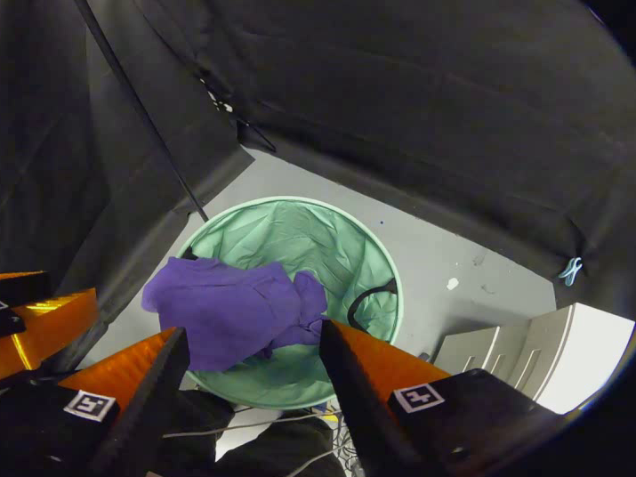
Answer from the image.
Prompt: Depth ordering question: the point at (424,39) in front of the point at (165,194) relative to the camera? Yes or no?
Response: yes

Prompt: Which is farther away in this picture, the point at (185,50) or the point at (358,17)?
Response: the point at (185,50)

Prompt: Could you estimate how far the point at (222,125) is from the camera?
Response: 39.3in

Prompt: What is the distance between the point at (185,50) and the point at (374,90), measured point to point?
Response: 24.7in

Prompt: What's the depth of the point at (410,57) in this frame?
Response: 19.4in

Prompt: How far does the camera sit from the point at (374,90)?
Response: 24.8in

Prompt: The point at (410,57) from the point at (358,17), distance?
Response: 5.9in

